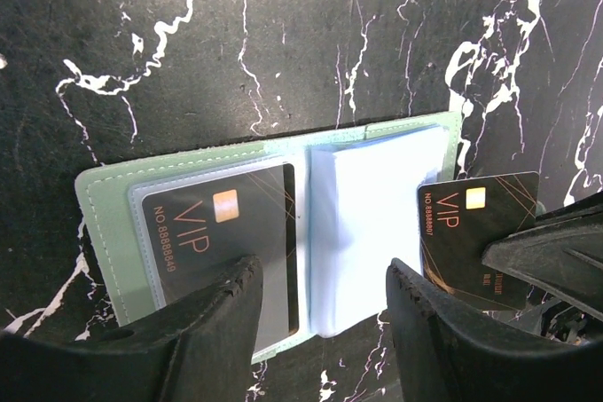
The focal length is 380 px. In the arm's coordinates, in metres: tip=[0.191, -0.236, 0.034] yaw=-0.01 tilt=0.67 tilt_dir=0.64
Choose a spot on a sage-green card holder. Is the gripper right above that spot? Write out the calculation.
Sage-green card holder: pixel (120, 186)
Spot straight below the gripper: (302, 244)
Gap right in the picture: about -0.061 m
Gap up in the picture: about 0.039 m
Picture right, in the arm's axes = (cos(yaw), sin(yaw)) = (cos(-0.01), sin(-0.01)) = (1.000, -0.010)
Picture up, in the arm's axes = (-sin(yaw), cos(yaw)) = (0.010, 1.000)
Move = gap right * picture right + gap up * picture up = -0.061 * (1.000, -0.010) + 0.039 * (0.010, 1.000) = (-0.061, 0.040) m
Target = tip + move = (0.191, -0.236) + (-0.061, 0.040) = (0.130, -0.196) m
Distance to move = sqrt((-0.061)^2 + 0.040^2) = 0.073 m
Lined up (within 0.02 m)? 0.073 >= 0.02, so no
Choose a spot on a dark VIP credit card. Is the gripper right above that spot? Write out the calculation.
Dark VIP credit card: pixel (474, 210)
Spot straight below the gripper: (302, 244)
Gap right in the picture: about 0.081 m
Gap up in the picture: about 0.003 m
Picture right, in the arm's axes = (cos(yaw), sin(yaw)) = (cos(-0.01), sin(-0.01)) = (1.000, -0.010)
Picture up, in the arm's axes = (-sin(yaw), cos(yaw)) = (0.010, 1.000)
Move = gap right * picture right + gap up * picture up = 0.081 * (1.000, -0.010) + 0.003 * (0.010, 1.000) = (0.081, 0.002) m
Target = tip + move = (0.191, -0.236) + (0.081, 0.002) = (0.272, -0.234) m
Distance to move = sqrt(0.081^2 + 0.002^2) = 0.081 m
Lined up (within 0.02 m)? 0.081 >= 0.02, so no
